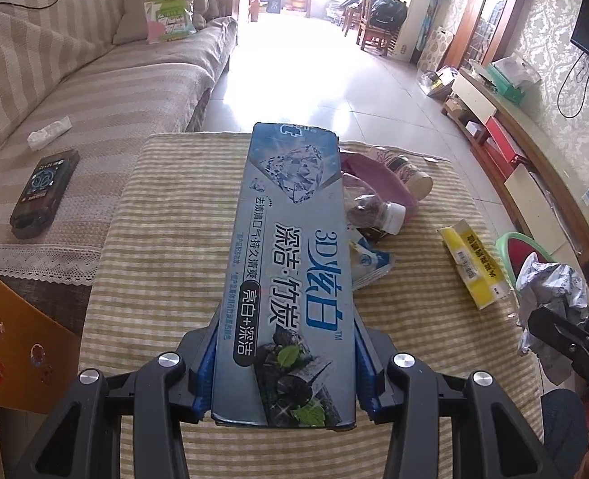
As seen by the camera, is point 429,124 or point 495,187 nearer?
point 495,187

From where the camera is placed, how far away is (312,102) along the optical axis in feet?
4.629

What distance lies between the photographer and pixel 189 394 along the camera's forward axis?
0.216 feet

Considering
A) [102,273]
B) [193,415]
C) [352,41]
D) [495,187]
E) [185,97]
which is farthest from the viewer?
[352,41]

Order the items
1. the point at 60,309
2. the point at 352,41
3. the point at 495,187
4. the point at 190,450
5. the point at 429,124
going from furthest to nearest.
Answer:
the point at 352,41, the point at 429,124, the point at 495,187, the point at 60,309, the point at 190,450

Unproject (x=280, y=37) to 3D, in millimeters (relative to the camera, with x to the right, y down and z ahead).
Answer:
(-121, -2015, 2230)

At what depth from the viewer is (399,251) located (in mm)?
319

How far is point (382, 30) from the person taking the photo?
2.173 meters

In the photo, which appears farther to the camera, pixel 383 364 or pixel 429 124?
pixel 429 124

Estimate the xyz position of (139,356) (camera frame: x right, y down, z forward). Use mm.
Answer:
(-138, 104, 204)

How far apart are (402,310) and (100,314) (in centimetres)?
31.0

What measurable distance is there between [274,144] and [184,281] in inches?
6.97

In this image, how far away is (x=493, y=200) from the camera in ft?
3.942

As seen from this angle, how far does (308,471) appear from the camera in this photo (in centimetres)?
17.2

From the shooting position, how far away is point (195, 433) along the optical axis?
0.581 ft

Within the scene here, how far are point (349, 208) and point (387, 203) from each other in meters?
0.046

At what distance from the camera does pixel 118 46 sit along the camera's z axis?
0.861m

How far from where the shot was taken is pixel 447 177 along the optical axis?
429mm

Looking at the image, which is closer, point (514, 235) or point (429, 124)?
point (514, 235)

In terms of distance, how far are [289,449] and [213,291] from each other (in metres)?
0.162

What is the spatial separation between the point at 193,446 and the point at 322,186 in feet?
0.726

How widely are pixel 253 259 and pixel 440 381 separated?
79 millimetres

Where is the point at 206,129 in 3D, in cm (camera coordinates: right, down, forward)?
(-39.2, -49.5, 113.2)
